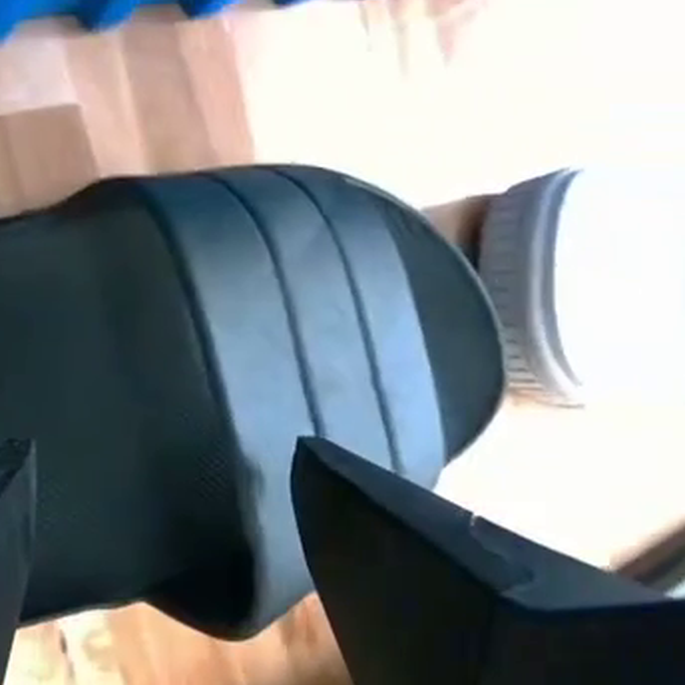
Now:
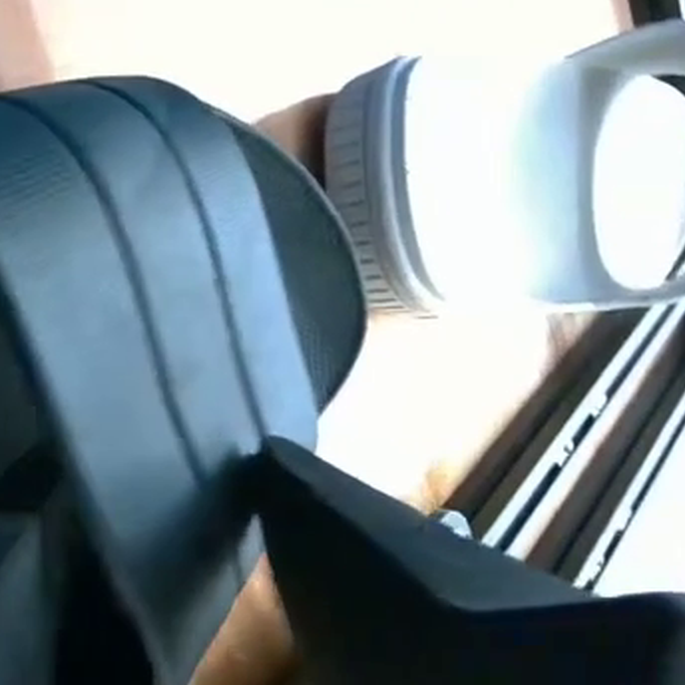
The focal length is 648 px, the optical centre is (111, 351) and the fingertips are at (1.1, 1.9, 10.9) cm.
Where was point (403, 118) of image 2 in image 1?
[557, 219]
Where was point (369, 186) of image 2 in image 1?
[518, 273]
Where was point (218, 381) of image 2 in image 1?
[357, 402]
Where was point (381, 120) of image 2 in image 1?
[536, 221]
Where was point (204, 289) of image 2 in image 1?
[348, 326]
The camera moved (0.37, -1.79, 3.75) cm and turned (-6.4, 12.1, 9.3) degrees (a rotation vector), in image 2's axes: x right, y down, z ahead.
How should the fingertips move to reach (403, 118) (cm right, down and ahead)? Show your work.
In image 1: (557, 219)
Lens distortion: too large to triangulate
Depth by eye ~ 18.2 cm
Right of the camera = (x - centre x) * depth / focal length = (403 - 111) * 18.2 / 648 = 8.2 cm
Down from the camera = (y - centre y) * depth / focal length = (118 - 351) * 18.2 / 648 = -6.5 cm
From the fingertips = (right, down, depth) - fingertips = (8.2, -6.5, 18.2) - (1.1, 1.9, 10.9) = (7.1, -8.4, 7.3) cm
Between the fingers? no
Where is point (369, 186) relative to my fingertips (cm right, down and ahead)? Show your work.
In image 1: (518, 273)
Lens distortion: small, but the parallax is too slight for a reliable depth
Depth by eye ~ 18.7 cm
Right of the camera = (x - centre x) * depth / focal length = (369 - 111) * 18.7 / 648 = 7.4 cm
Down from the camera = (y - centre y) * depth / focal length = (186 - 351) * 18.7 / 648 = -4.8 cm
From the fingertips = (right, down, depth) - fingertips = (7.4, -4.8, 18.7) - (1.1, 1.9, 10.9) = (6.3, -6.7, 7.8) cm
Between the fingers? no
